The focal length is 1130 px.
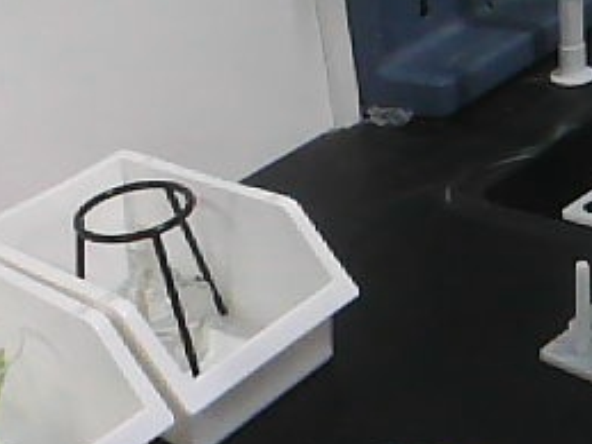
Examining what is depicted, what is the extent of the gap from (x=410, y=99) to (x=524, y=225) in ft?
0.755

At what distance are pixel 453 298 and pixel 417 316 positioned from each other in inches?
1.31

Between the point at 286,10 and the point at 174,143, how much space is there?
0.170 m

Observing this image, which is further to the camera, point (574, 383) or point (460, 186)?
point (460, 186)

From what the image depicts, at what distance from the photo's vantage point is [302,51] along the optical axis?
1065mm

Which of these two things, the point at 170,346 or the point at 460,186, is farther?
the point at 460,186

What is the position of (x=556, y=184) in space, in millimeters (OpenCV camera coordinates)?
(237, -35, 1030)

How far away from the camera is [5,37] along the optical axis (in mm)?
840

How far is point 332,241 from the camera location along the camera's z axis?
0.913 metres

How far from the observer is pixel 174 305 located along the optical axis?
70.8cm

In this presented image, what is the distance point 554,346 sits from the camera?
2.421 feet

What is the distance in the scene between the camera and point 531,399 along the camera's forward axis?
2.307ft

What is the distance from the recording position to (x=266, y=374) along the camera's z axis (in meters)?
0.716

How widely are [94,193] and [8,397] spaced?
211mm

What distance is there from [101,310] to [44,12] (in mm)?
301

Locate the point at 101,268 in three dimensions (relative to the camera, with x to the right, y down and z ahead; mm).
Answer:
(-129, 31, 743)

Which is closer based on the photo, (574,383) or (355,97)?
(574,383)

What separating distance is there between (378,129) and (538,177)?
165 mm

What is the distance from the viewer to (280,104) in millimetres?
1058

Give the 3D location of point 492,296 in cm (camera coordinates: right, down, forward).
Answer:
(14.1, 5.3, 80.8)

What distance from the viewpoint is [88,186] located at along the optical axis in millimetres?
836

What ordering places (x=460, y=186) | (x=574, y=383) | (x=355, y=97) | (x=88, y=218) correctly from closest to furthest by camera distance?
(x=574, y=383)
(x=88, y=218)
(x=460, y=186)
(x=355, y=97)

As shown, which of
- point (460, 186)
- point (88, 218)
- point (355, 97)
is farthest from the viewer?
point (355, 97)
